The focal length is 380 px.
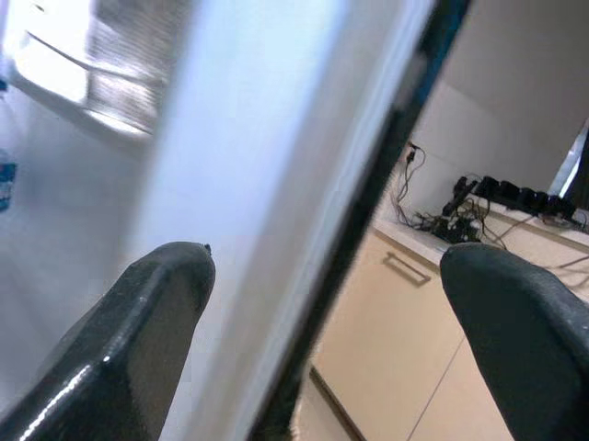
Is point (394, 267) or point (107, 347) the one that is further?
point (394, 267)

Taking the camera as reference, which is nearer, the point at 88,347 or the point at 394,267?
the point at 88,347

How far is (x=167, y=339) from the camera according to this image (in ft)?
0.24

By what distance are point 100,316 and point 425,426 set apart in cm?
102.2

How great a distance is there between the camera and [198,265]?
0.09 meters

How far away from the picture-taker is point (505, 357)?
7.5cm

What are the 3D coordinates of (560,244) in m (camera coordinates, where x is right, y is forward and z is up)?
(0.628, 0.905, -0.048)

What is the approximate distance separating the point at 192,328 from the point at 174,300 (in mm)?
22

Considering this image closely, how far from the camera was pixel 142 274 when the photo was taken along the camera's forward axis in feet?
0.24

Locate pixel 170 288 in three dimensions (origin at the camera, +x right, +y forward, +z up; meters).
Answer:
(-0.025, 0.073, -0.012)

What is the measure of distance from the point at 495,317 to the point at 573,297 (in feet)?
0.05

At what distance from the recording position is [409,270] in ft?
3.05

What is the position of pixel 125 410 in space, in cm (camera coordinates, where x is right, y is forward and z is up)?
(-2.8, 6.0, -3.0)

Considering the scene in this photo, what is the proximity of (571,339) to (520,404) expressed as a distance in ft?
0.06

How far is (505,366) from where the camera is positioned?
0.246 feet

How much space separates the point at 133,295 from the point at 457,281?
0.246ft

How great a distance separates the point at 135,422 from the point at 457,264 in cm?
7.9

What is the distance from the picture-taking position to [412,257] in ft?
3.05

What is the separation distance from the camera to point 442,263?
0.346 feet

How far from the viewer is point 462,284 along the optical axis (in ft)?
0.30
